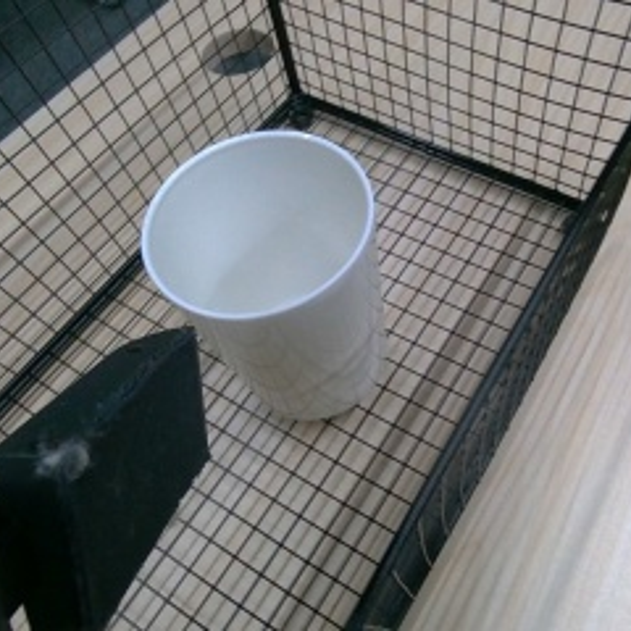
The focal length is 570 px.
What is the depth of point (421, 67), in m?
0.37
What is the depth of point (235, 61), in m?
0.39
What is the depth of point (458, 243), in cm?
30.2
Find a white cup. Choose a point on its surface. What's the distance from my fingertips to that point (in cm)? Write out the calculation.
Where the fingertips would meet: pixel (445, 353), depth ≈ 11.4 cm
White cup: pixel (258, 251), depth ≈ 23.9 cm
Ahead = object depth - fingertip depth = 23.9 - 11.4 = 12.5 cm
Right of the fingertips ≈ -6.7 cm
Down from the fingertips ≈ -3.5 cm
Straight-line distance = √(ahead² + right² + down²) = √(12.5² + (-6.7)² + (-3.5)²) = 14.6 cm
